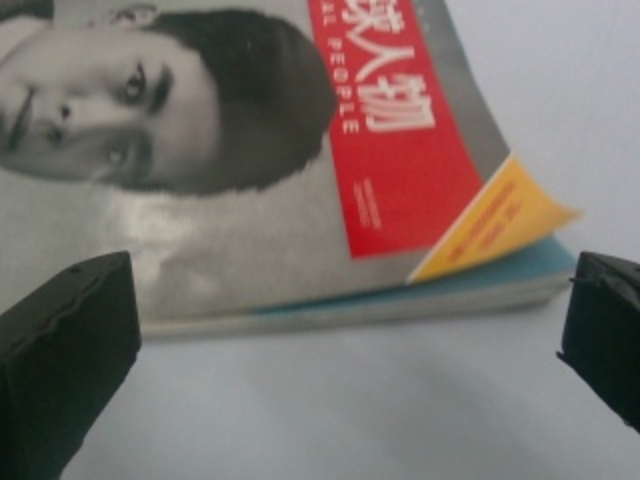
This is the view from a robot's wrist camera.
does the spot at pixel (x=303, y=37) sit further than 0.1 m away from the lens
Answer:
Yep
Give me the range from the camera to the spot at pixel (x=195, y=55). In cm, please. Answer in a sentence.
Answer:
In camera coordinates, the spot at pixel (x=195, y=55) has a depth of 18.6 cm.
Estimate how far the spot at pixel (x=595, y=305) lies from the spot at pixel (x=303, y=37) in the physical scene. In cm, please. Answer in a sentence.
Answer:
From the spot at pixel (x=303, y=37) to the spot at pixel (x=595, y=305) it is 16.6 cm.
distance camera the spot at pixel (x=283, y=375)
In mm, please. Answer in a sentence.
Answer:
The distance from the camera to the spot at pixel (x=283, y=375) is 124 mm.
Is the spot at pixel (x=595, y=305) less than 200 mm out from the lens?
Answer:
Yep
